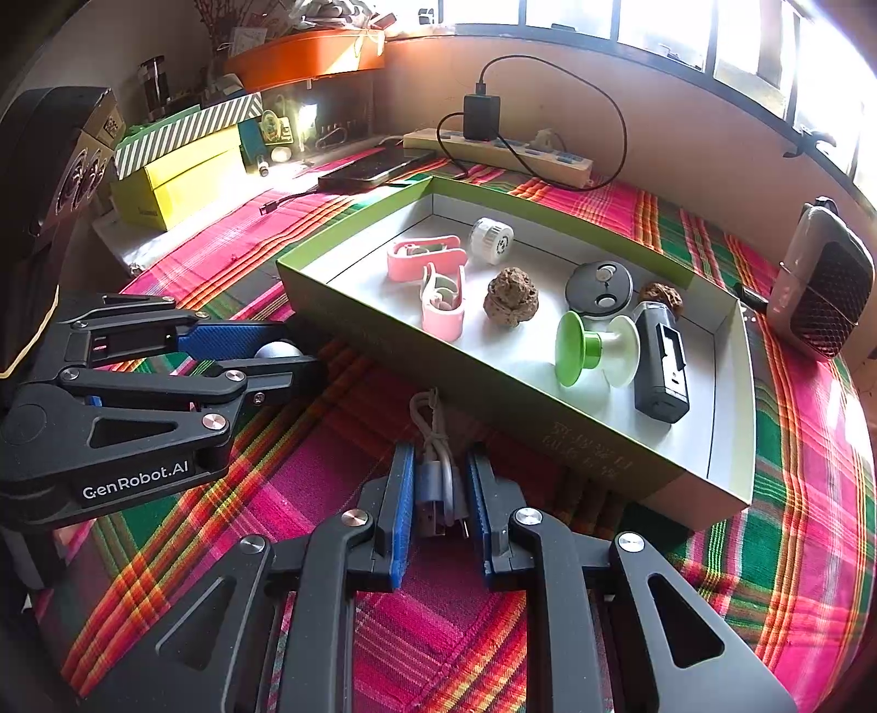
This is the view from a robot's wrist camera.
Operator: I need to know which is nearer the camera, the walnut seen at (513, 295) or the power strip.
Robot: The walnut
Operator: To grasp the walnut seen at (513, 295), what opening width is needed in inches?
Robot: 1.1 inches
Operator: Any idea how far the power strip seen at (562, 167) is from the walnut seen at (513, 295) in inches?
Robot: 11.2 inches
